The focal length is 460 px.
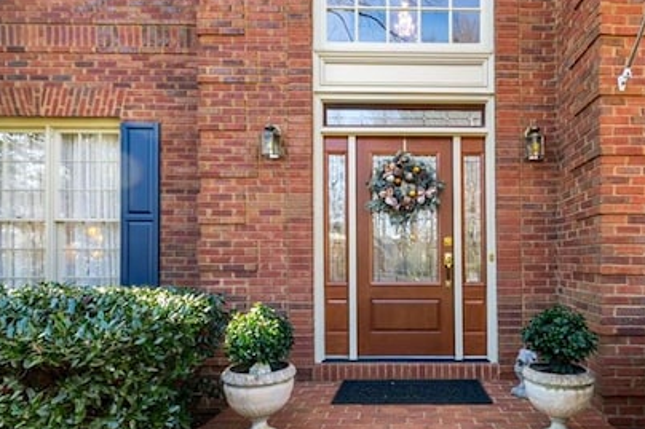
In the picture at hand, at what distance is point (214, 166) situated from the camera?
13.7 ft

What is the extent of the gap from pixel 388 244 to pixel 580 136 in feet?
6.04

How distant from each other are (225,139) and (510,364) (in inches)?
125

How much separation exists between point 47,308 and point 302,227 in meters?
1.86

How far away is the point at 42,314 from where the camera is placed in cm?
292

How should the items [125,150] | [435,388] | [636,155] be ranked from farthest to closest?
[125,150] → [435,388] → [636,155]

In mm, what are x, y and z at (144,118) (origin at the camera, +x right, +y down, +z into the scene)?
(-1584, -857, 4621)

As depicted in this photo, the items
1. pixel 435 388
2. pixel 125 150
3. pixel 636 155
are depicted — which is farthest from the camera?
pixel 125 150

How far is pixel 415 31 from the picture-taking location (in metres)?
4.20

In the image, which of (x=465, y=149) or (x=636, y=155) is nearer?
(x=636, y=155)

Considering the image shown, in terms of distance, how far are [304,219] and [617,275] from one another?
2.52 metres

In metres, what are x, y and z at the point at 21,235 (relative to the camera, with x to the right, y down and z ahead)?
(-2.80, 0.23, 4.88)

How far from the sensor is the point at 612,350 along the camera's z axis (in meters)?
2.75

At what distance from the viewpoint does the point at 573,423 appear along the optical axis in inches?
106

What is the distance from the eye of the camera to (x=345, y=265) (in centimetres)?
418

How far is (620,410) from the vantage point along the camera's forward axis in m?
2.70

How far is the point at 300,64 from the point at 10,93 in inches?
106

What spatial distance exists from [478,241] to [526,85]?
1.45 meters

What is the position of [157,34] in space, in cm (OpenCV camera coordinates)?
(-146, -163, 466)

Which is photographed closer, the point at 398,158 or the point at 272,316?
the point at 272,316

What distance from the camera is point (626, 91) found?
114 inches

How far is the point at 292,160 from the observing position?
411 cm
